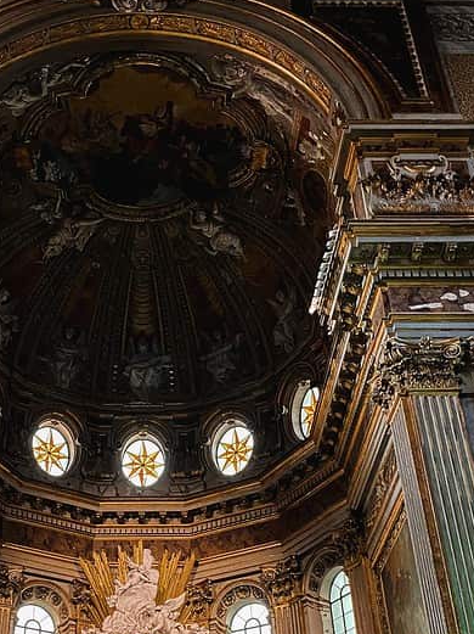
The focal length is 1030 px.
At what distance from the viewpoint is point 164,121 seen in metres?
22.7

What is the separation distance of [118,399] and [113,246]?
3797 mm

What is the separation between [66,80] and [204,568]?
10815mm

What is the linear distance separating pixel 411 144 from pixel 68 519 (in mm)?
11087

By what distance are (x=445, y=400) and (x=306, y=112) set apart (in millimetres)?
7342

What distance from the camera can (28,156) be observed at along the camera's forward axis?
22.0 meters

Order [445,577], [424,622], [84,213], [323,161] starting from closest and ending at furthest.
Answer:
[445,577] < [424,622] < [323,161] < [84,213]

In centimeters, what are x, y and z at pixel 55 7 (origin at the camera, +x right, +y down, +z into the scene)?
(-346, -582, 1979)

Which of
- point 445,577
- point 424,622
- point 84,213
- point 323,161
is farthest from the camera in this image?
point 84,213

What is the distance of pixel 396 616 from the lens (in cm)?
1771

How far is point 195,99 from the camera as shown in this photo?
2210cm

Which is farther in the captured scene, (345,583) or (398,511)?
(345,583)

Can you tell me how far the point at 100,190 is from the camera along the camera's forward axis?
23.7 meters

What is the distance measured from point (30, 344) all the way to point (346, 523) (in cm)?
886

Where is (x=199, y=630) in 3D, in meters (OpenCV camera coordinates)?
(-0.71, 6.16, 19.73)

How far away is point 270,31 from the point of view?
1989cm

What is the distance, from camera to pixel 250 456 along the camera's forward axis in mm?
23980

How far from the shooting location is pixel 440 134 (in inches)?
709

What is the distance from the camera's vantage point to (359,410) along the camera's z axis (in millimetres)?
18540

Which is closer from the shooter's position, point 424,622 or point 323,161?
point 424,622

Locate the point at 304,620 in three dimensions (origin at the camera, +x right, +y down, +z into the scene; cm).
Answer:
(139, 617, 2065)

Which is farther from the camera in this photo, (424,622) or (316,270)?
(316,270)

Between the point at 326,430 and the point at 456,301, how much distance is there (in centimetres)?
501
